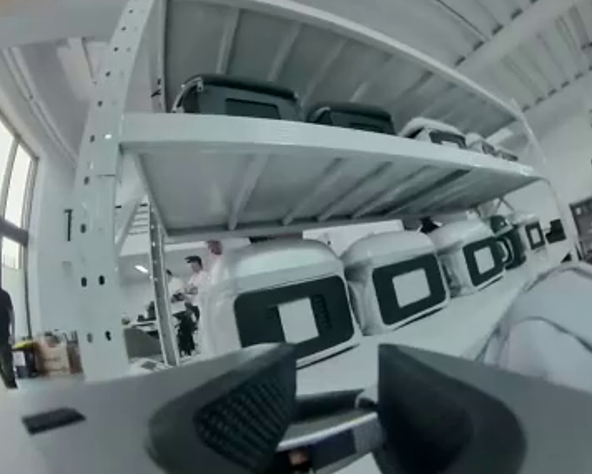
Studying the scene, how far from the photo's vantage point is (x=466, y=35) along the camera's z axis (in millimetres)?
1481

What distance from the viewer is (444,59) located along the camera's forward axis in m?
1.784

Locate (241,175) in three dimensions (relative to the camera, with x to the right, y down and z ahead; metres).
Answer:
(-0.116, -0.129, 0.522)

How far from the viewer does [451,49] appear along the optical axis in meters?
1.653

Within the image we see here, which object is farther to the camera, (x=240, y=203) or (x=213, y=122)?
(x=240, y=203)

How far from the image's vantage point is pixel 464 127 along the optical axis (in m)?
1.210

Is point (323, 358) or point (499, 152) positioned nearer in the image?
point (323, 358)

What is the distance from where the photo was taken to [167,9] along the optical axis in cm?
44.2

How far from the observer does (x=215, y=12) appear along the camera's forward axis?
1.582 ft

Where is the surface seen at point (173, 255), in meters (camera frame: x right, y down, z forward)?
(-2.806, 0.440, 5.622)

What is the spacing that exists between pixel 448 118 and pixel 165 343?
160.3 cm

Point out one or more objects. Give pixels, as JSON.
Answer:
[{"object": "clothing", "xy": [591, 336]}]

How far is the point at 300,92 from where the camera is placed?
2.751 ft

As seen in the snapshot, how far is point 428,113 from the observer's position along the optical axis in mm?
1050

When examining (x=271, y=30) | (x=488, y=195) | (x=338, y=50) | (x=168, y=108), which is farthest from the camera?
(x=488, y=195)

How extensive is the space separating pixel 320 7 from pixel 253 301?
1857mm

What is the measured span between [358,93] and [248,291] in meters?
0.855

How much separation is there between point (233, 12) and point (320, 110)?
342 millimetres
